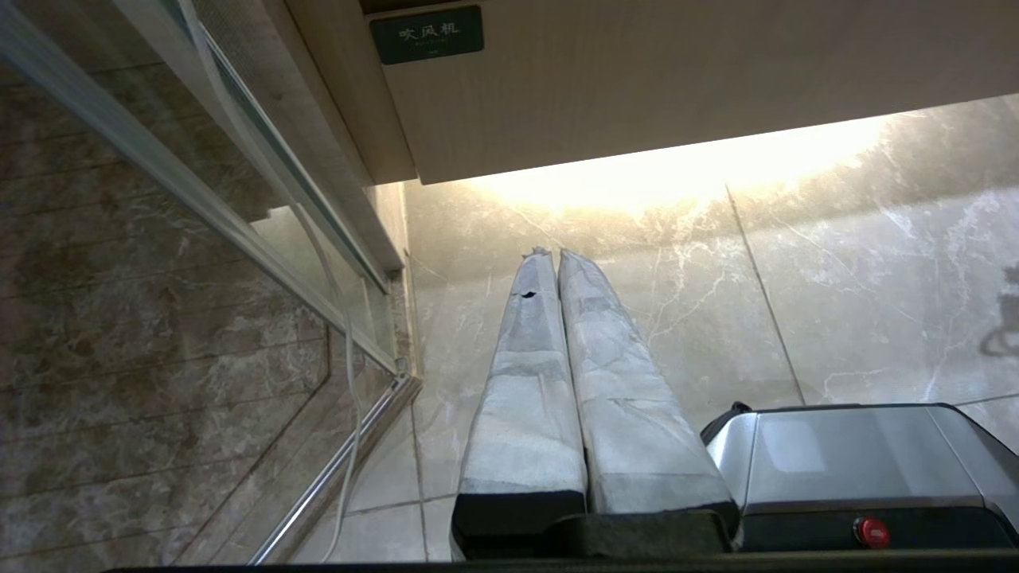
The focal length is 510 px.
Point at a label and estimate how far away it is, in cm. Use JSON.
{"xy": [436, 34], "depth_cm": 47.1}
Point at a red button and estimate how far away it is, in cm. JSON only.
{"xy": [872, 530], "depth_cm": 48.0}
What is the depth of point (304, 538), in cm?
70.4
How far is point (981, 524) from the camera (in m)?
0.483
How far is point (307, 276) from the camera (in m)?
0.457
